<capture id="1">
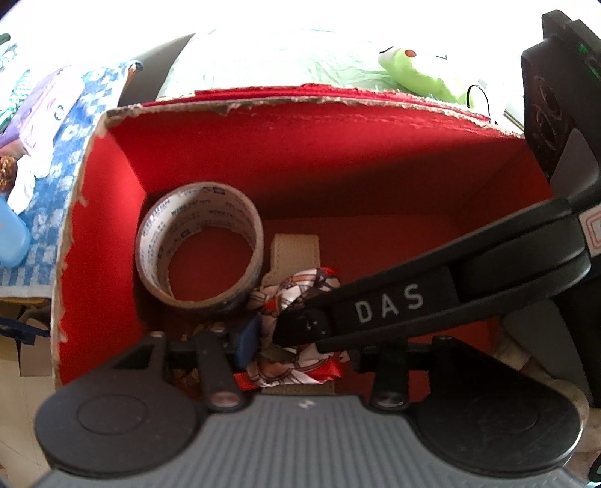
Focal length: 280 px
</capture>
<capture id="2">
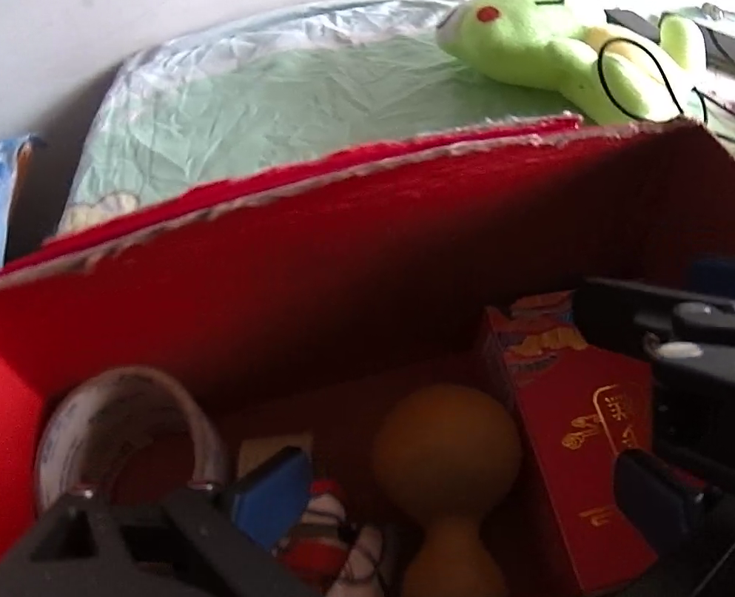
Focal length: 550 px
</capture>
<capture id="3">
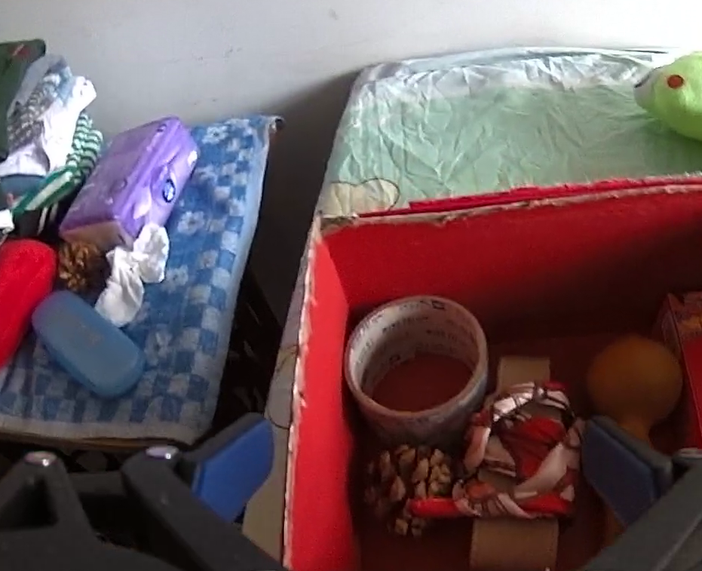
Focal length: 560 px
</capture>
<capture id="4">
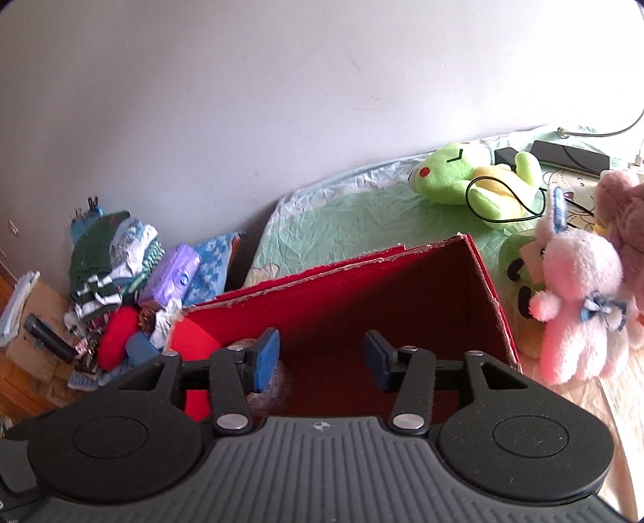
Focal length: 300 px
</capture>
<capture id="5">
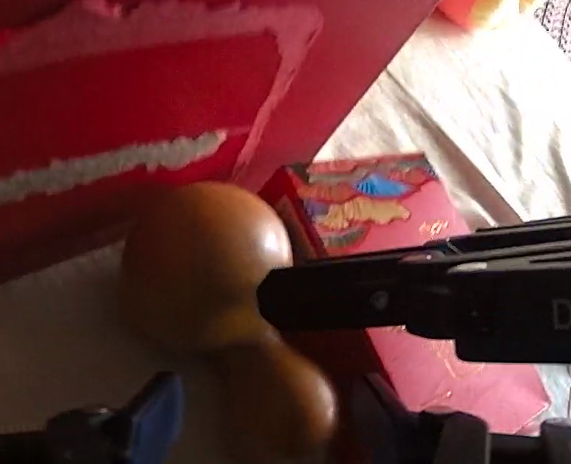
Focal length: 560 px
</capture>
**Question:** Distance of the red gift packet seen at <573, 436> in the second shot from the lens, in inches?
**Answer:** 7.6 inches

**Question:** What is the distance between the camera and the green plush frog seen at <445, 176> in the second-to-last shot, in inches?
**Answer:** 15.2 inches

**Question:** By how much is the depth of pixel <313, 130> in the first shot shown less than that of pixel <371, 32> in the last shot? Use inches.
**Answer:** 1.1 inches

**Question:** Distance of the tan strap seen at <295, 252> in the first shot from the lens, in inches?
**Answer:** 6.5 inches

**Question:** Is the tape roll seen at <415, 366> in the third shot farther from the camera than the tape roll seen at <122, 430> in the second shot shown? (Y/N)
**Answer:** Y

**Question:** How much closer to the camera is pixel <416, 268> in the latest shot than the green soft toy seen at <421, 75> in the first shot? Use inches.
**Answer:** 7.1 inches

